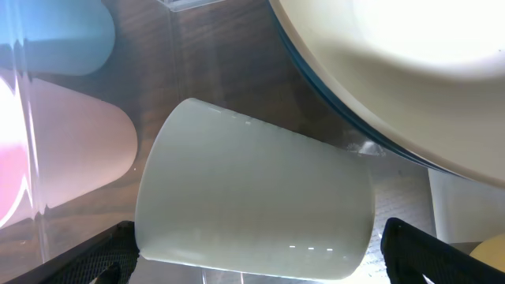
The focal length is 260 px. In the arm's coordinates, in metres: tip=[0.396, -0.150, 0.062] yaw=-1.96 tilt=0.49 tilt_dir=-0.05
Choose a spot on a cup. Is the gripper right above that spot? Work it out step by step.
Cup: pixel (255, 201)
Going straight down, the gripper lands at: (252, 233)
Error right in the picture ~ 0.002 m
Error up in the picture ~ 0.015 m
Picture right, in the arm's axes = (cos(yaw), sin(yaw)) = (cos(-1.96), sin(-1.96)) = (-0.379, -0.925)
Picture up, in the arm's axes = (-sin(yaw), cos(yaw)) = (0.925, -0.379)
Move = error right * picture right + error up * picture up = 0.002 * (-0.379, -0.925) + 0.015 * (0.925, -0.379) = (0.013, -0.008) m
Goal = tip + move = (0.396, -0.150) + (0.013, -0.008) = (0.409, -0.158) m
Length of the move = sqrt(0.013**2 + (-0.008)**2) = 0.015 m
Lined up (within 0.02 m)? 0.015 < 0.02, so yes
